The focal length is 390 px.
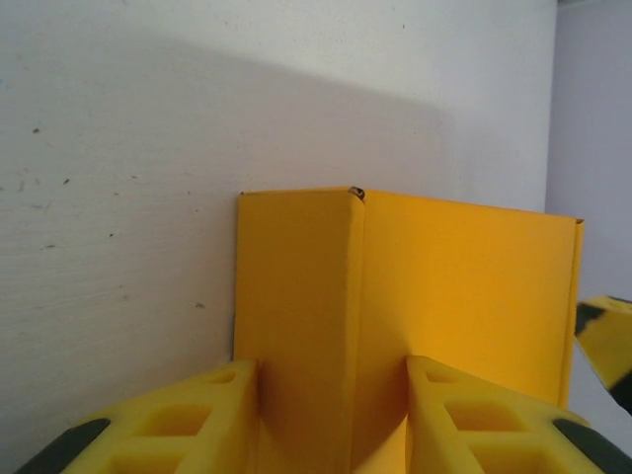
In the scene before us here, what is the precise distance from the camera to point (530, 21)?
42.7 centimetres

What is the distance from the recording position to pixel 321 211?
0.257 ft

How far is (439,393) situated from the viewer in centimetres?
7.1

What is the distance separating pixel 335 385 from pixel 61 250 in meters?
0.06

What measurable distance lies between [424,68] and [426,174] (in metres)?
0.05

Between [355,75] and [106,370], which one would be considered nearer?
[106,370]

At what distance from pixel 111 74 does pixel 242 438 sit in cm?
7.3

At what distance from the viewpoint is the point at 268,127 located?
10.8 cm

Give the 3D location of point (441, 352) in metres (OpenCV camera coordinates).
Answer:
(0.032, 0.029, 0.096)

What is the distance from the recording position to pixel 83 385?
0.238ft

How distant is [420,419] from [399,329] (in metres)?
0.02

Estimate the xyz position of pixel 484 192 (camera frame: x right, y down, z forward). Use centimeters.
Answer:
(13.7, -3.6, 30.8)

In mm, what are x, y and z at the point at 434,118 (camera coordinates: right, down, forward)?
(65, -64, 209)

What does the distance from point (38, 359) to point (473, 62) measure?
28.6 centimetres

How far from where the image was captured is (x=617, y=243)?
0.58m

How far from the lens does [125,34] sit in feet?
0.24

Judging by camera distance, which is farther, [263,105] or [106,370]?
[263,105]

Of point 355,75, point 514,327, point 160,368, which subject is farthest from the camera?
point 355,75

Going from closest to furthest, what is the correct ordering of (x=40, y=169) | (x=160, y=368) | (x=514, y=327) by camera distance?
(x=40, y=169), (x=160, y=368), (x=514, y=327)

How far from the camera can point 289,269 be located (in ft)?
0.28

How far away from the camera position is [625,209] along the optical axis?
0.57 m

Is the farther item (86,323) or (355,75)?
(355,75)

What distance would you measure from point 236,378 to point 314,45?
100 millimetres
